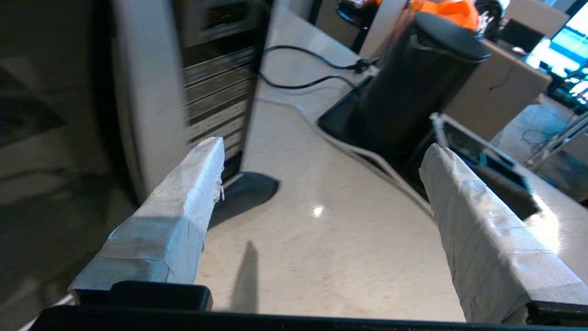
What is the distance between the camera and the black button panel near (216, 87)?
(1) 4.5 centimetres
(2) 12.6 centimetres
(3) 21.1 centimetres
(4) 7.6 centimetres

(3) 21.1 centimetres

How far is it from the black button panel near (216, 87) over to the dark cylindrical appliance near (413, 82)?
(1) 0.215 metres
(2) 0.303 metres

(2) 0.303 metres

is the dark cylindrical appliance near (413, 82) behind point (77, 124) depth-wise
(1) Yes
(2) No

(1) Yes

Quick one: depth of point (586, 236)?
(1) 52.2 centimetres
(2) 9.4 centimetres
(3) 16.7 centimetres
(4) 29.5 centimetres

(1) 52.2 centimetres

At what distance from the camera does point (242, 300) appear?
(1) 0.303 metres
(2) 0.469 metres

(1) 0.303 metres

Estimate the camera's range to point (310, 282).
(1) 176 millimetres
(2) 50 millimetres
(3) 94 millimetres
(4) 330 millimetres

(4) 330 millimetres

